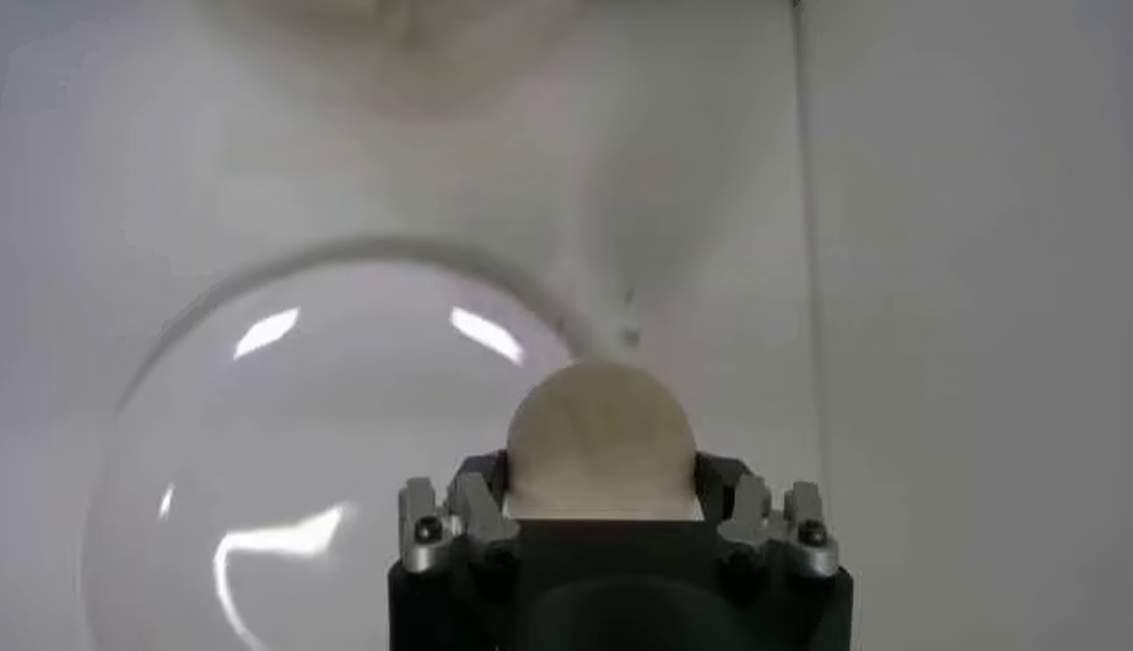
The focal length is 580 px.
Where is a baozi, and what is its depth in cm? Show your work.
Position in the image: (599, 439)
Opposite edges: (507, 440), (693, 440)
Size in the image = 693 - 507 = 186 px
True size ~ 7.1 cm
Distance = focal length * true size / size in the image = 580 * 7.1 / 186 = 22.1 cm
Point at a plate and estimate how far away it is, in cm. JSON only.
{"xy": [266, 443], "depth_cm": 35.0}
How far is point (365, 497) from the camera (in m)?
0.360
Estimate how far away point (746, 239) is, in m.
0.422
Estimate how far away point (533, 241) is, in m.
0.394
